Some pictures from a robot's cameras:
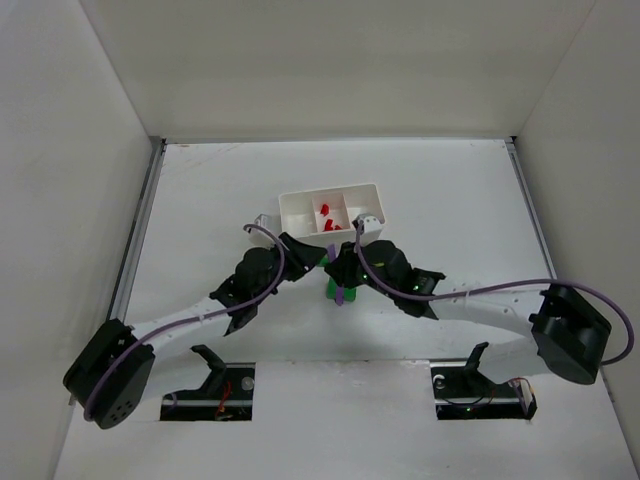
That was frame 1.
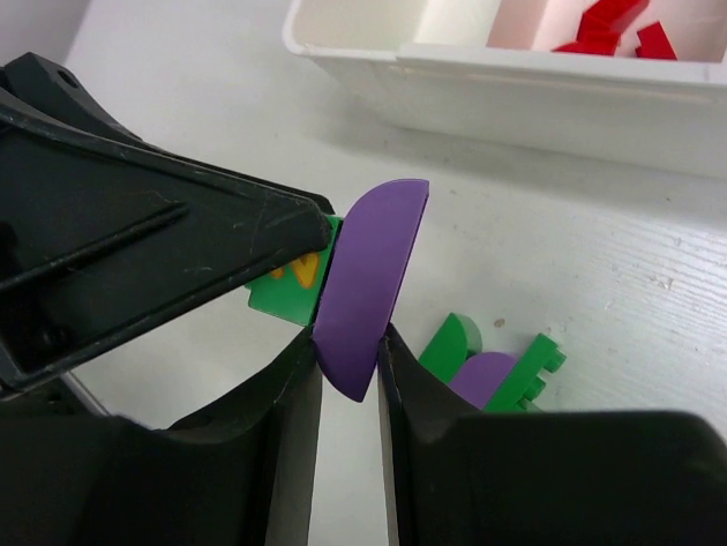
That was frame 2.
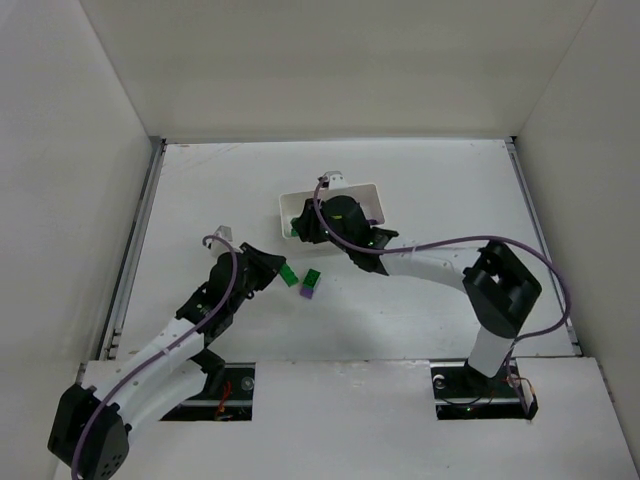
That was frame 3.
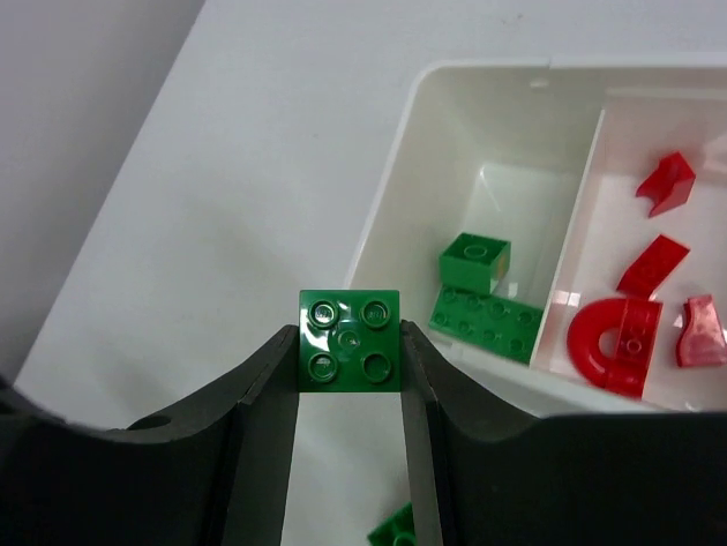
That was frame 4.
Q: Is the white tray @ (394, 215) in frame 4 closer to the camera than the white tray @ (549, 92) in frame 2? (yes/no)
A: no
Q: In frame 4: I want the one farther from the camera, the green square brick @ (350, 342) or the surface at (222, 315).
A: surface at (222, 315)
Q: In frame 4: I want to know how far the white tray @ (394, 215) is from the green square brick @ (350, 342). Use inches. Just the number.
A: 4.4
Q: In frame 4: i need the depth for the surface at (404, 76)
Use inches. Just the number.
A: 14.0
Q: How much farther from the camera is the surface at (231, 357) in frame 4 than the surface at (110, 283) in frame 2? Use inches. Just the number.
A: 9.8
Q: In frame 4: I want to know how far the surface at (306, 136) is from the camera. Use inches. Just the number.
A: 15.3
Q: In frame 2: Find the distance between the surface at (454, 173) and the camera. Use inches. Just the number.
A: 10.3
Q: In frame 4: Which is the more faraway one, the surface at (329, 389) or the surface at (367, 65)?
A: surface at (367, 65)
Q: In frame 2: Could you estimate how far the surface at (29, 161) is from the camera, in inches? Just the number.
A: 4.4
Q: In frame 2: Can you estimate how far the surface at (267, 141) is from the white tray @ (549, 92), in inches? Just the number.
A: 8.5
